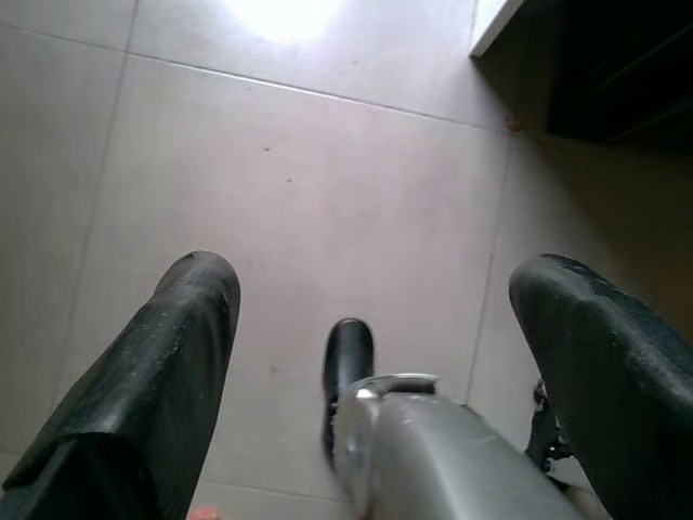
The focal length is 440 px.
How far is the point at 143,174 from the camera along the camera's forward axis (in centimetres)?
61.1

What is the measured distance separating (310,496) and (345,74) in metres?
0.606

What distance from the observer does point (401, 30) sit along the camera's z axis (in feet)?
2.145

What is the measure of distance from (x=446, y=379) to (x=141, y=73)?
24.19 inches

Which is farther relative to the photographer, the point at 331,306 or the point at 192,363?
the point at 331,306

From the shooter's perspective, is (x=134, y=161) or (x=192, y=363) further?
(x=134, y=161)

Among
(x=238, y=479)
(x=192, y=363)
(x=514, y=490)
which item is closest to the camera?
(x=514, y=490)

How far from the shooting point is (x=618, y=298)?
7.4cm

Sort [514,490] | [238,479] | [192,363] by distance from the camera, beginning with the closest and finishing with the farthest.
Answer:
[514,490] < [192,363] < [238,479]

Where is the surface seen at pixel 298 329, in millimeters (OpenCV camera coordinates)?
(-77, 102, 618)

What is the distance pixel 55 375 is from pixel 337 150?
1.615ft

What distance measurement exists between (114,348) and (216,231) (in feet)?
1.877

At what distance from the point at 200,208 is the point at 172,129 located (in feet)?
0.393

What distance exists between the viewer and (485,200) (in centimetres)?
64.7

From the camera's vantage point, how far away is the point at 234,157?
24.40 inches

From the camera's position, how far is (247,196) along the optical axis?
24.34 inches

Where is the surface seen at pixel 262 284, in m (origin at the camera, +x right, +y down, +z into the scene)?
(-0.126, 0.038, 0.614)

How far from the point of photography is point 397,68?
648 millimetres

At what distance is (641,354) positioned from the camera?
0.063 metres

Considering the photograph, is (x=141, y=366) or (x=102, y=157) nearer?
(x=141, y=366)

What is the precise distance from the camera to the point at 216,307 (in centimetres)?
8.3

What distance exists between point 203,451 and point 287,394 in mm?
564

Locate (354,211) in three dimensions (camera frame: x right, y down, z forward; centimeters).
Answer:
(0.2, -6.4, 63.1)
